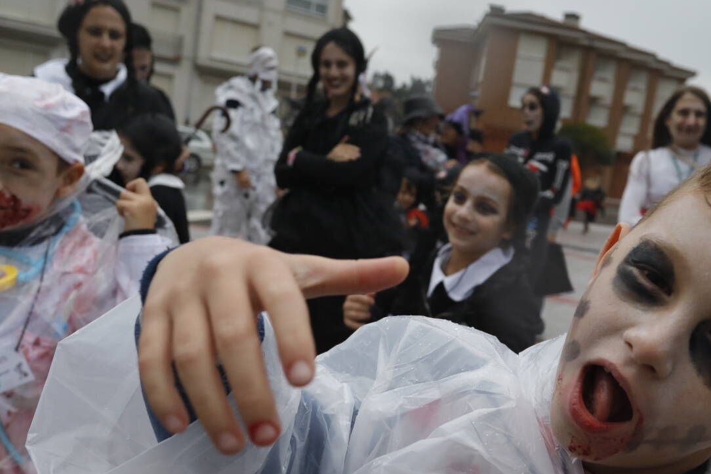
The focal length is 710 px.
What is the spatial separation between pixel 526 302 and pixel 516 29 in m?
25.3

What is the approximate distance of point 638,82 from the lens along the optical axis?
44281 mm

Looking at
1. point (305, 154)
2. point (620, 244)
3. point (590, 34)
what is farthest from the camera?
point (590, 34)

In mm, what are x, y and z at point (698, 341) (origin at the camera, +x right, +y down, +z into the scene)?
(379, 116, 752)

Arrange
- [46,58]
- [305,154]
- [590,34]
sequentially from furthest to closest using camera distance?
[590,34], [46,58], [305,154]

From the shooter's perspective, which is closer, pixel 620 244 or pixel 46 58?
pixel 620 244

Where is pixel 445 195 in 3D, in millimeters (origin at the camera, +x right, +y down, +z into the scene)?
(492, -224, 3825)

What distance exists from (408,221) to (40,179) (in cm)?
469

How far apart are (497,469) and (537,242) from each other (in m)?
3.69

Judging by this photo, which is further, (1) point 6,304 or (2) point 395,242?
(2) point 395,242

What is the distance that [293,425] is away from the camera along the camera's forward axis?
2.84 ft

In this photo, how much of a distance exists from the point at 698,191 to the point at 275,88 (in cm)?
561

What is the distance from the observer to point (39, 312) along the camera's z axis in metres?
1.63

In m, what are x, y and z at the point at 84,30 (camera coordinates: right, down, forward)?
(-1.09, -0.83, 3.05)

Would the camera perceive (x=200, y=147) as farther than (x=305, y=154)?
Yes

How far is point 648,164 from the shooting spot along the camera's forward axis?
3864 mm

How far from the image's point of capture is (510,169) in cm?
231

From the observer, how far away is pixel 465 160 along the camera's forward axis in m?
7.36

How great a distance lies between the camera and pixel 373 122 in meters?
3.62

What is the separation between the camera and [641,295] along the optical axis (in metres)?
0.80

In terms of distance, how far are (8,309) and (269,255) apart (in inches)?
47.3

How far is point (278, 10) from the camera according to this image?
93.5 ft

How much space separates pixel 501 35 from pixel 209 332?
2319 cm
